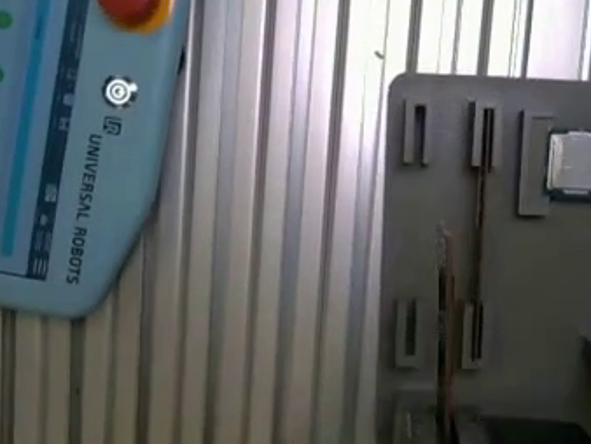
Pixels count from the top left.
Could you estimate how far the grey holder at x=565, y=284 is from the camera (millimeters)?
372 mm.

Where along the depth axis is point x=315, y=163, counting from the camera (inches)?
15.5 in.

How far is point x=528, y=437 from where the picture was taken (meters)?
0.331 m.

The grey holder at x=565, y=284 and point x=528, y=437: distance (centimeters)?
9.1 cm.

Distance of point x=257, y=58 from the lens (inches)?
15.4 in.

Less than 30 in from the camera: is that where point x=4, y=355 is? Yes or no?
Yes.

